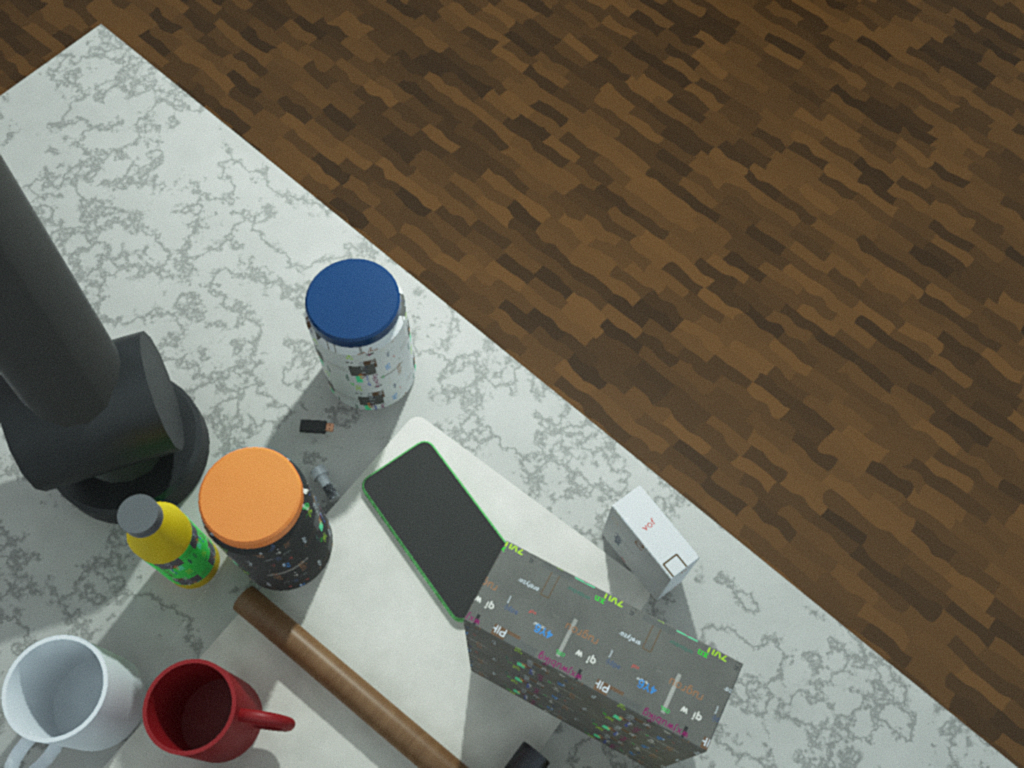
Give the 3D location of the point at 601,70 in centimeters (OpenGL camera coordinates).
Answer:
(19.1, 66.8, -213.9)

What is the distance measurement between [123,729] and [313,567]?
0.193 metres

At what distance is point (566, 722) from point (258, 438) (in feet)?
1.230

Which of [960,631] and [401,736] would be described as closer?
[401,736]

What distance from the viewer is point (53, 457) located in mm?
780

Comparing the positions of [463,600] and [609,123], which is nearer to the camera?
[463,600]

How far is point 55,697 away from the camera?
2.718 ft

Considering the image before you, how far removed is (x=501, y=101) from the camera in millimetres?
2101

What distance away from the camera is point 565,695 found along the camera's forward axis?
0.697 metres

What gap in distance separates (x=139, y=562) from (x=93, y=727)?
0.163 metres

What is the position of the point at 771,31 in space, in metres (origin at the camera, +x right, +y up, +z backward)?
(0.566, 0.769, -2.191)

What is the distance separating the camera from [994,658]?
65.09 inches

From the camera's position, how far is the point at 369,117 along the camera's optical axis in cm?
207.9

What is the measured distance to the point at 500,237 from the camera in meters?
1.967

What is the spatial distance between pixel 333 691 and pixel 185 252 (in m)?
0.464

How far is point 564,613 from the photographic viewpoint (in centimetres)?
64.1

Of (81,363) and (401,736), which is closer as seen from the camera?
(81,363)
